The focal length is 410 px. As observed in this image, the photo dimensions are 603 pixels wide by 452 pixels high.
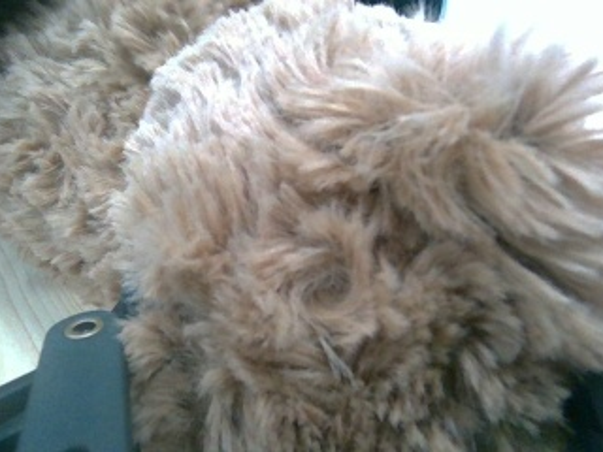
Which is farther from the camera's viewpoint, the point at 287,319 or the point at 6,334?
the point at 6,334

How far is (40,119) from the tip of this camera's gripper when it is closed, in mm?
111

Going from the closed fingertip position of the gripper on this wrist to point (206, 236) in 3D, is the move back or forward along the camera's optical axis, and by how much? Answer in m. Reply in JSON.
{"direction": "back", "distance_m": 0.042}

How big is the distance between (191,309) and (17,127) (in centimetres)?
12.5

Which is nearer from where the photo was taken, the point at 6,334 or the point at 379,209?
the point at 379,209

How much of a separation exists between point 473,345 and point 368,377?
0.058ft

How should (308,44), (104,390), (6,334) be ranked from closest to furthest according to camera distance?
(104,390), (308,44), (6,334)

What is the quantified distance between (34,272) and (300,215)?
189mm

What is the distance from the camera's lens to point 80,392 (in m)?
0.060

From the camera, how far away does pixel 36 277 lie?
0.197 meters

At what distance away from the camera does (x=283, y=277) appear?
6.7cm

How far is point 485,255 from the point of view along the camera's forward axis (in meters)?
0.065

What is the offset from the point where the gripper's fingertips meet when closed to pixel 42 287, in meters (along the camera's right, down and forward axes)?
(-0.130, 0.023, 0.079)

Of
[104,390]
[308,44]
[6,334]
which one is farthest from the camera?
[6,334]

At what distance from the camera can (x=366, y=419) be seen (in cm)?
6.4

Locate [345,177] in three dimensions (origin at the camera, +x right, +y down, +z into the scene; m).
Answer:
(0.007, -0.008, 0.069)

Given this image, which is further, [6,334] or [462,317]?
[6,334]

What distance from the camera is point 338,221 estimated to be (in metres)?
0.068

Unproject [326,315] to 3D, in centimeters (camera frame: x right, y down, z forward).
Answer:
(0.4, 1.4, 6.5)

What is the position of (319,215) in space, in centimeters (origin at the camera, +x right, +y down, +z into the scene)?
(0.3, -0.2, 6.9)

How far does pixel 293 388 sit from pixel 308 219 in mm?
27

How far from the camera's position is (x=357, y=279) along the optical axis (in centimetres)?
6.6

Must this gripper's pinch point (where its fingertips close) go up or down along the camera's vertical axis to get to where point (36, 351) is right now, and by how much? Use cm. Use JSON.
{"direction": "down", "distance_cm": 4.5}

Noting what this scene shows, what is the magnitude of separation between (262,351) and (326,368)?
0.010 metres

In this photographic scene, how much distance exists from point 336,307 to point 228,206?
0.025 meters

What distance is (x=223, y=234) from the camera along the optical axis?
7.1 centimetres

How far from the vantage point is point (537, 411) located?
6.5cm
